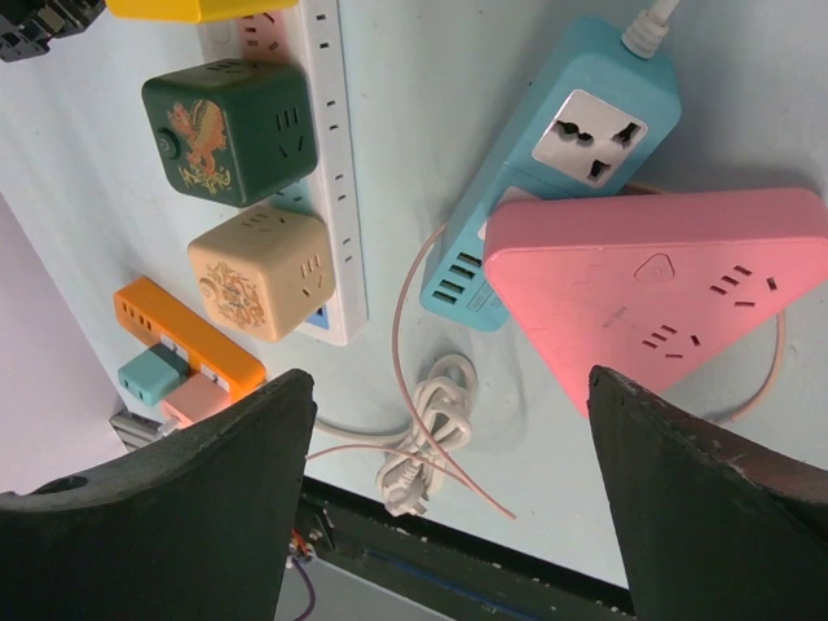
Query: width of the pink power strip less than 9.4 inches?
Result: yes
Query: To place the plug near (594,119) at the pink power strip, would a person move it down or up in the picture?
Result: down
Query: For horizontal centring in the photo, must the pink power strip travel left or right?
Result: left
